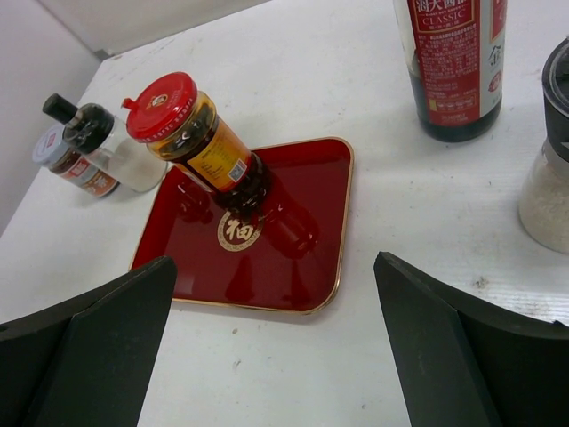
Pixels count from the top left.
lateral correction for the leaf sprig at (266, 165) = No leaf sprig in this image
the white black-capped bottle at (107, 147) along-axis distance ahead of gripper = 23cm
